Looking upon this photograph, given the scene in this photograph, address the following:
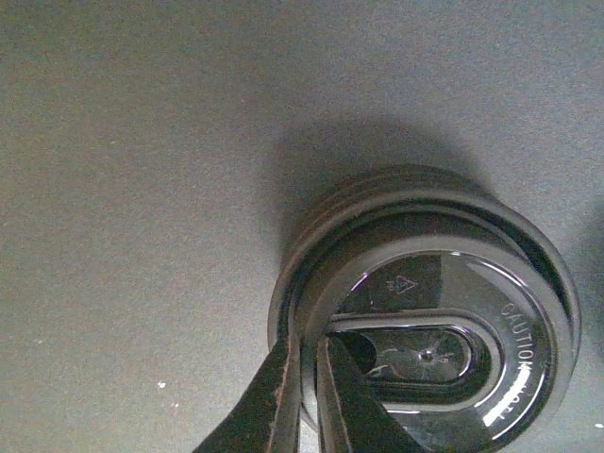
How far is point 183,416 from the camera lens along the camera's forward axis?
18.6 cm

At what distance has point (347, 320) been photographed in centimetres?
9.4

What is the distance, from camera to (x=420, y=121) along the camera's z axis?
0.389 ft

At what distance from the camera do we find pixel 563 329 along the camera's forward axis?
3.66 inches

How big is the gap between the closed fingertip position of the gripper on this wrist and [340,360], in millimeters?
20

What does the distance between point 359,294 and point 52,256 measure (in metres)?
0.13

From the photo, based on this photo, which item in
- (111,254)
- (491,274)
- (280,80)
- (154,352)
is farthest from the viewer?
(154,352)

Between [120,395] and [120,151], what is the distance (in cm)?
12.6

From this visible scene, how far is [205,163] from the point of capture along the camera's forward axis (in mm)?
130

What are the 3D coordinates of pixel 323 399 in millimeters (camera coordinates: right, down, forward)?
(5, 34, 73)

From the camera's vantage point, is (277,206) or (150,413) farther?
(150,413)

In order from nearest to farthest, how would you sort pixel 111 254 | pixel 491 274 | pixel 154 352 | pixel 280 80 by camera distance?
pixel 491 274, pixel 280 80, pixel 111 254, pixel 154 352

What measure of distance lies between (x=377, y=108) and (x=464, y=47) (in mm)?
30

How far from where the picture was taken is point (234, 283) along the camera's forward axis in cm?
15.0

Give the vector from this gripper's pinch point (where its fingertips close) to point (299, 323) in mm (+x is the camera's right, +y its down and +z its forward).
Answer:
(-2, -8, 2)

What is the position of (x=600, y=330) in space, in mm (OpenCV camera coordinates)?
(121, 41, 146)

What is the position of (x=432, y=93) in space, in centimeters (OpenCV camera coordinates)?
(4.2, -4.2, 11.5)

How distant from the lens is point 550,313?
0.09 meters

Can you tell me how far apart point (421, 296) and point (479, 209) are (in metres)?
0.03

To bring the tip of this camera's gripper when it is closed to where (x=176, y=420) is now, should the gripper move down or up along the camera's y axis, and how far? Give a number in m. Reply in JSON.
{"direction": "down", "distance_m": 0.065}

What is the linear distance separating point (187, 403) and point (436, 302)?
143 mm

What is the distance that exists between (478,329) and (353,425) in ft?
0.17

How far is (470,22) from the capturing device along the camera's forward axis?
10.6 cm

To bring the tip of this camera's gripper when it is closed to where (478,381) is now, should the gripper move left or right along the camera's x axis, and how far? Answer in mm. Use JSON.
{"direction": "right", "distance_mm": 46}

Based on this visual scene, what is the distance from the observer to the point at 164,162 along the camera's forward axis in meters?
0.13

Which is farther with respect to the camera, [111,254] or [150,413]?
[150,413]

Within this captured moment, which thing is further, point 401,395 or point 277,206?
point 277,206
